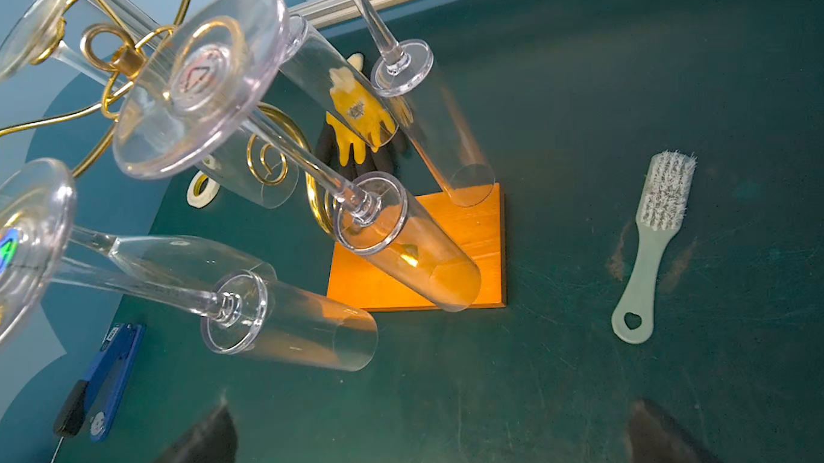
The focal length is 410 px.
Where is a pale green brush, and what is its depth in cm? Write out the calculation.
Position in the image: (669, 170)
Opposite edges: (628, 342), (675, 152)
Apparent size = sqrt((675 - 628)^2 + (342 - 152)^2) = 196 px
Real size: about 16.4 cm
Distance = focal length * real size / apparent size = 410 * 16.4 / 196 = 34.3 cm
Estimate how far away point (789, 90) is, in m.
0.358
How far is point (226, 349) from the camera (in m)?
0.221
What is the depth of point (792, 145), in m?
0.341
